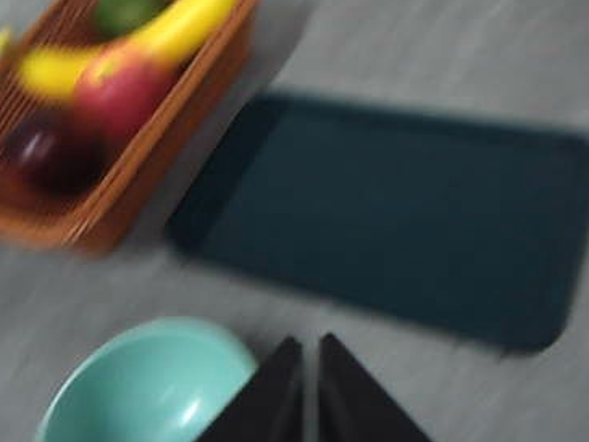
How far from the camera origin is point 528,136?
0.472 metres

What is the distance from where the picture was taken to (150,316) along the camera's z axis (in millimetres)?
479

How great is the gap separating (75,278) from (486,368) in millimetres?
288

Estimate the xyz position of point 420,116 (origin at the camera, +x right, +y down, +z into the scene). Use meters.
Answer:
(0.089, -0.074, 0.509)

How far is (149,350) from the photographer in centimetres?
41.2

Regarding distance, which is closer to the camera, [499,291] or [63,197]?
[499,291]

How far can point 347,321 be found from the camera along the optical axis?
435mm

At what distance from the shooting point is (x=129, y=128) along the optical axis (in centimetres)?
54.6

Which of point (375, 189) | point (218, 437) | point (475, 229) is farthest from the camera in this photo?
point (375, 189)

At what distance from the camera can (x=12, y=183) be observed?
1.926 ft

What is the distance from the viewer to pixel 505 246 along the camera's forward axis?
1.410 feet

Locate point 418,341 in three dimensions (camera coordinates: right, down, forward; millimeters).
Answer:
(70, 68, 414)

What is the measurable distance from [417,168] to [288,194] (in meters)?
0.091

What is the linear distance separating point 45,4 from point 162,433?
1.718 ft

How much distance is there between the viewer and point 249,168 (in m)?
0.531

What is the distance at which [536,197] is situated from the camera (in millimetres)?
444

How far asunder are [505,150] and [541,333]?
5.28 inches

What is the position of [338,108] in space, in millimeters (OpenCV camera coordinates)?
(33, -84, 538)

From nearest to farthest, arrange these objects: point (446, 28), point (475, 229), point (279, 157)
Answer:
point (475, 229)
point (279, 157)
point (446, 28)

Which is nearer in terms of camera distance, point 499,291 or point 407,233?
point 499,291

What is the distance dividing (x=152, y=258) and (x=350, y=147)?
15.9 centimetres

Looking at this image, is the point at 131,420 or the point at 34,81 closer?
the point at 131,420
